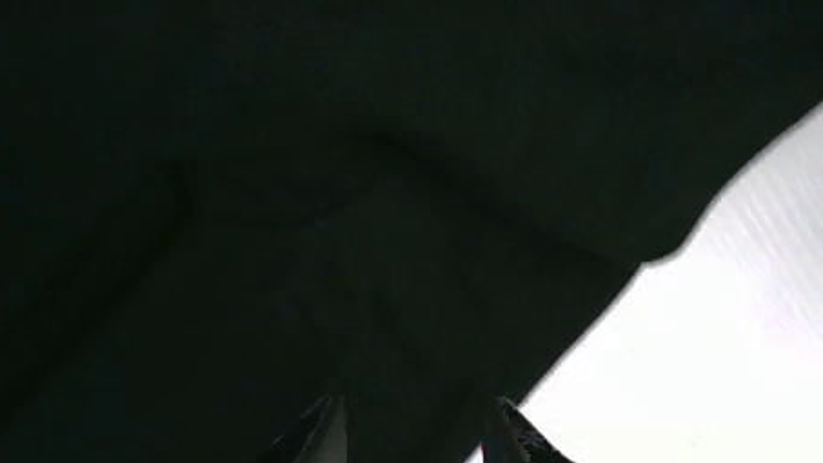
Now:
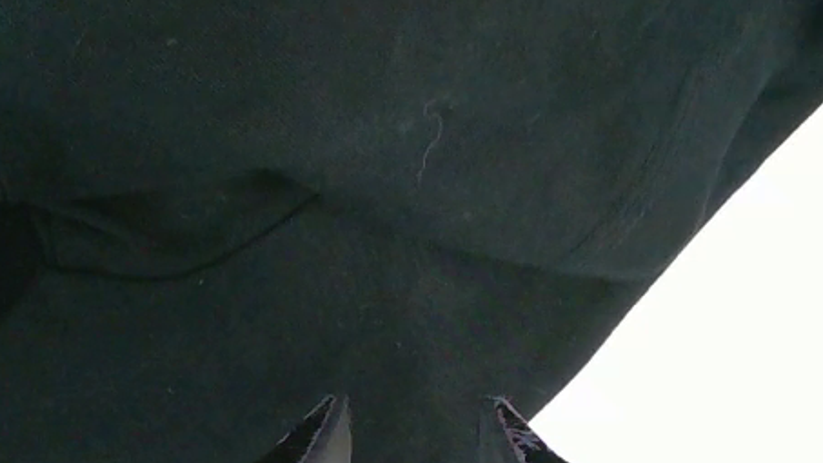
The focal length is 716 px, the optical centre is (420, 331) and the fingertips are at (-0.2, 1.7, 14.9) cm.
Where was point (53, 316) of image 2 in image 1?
[191, 264]
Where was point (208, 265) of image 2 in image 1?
[322, 212]
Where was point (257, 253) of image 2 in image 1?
[360, 202]
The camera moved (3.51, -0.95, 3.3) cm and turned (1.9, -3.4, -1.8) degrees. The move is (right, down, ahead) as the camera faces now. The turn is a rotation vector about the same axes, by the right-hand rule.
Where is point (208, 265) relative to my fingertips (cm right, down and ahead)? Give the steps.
Same point in image 1: (322, 212)
Lens distortion: small
With the camera's turn undone = (322, 212) rotated by (-1.9, 3.4, 1.8) degrees = (369, 235)
Disparity in x = 369 − 208 = 161 px
Pixels from centre = 369 − 420 = -51 px
Depth = (focal length × move right − pixels from centre × move ahead) ÷ disparity = (716 × 3.51 − (-51) × 3.3) ÷ 161 = (2513.16 − (-168.3)) ÷ 161 = 2681.46 ÷ 161 = 16.7 cm
Right of the camera = (x − centre x) × depth ÷ focal length = (208 − 420) × 16.7 ÷ 716 = -4.9 cm
Down from the camera = (y − centre y) × depth ÷ focal length = (265 − 331) × 16.7 ÷ 716 = -1.5 cm
Offset = (right, down, depth) − fingertips = (-4.9, -1.5, 16.7) − (-0.2, 1.7, 14.9) = (-4.7, -3.2, 1.8) cm
Between the fingers? no
